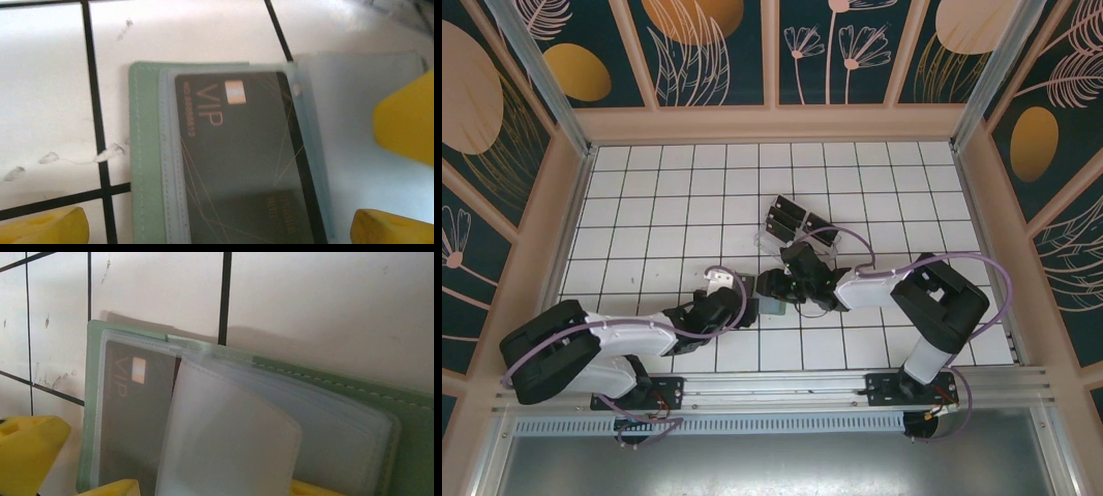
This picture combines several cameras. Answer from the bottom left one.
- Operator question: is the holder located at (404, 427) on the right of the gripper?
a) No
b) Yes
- b
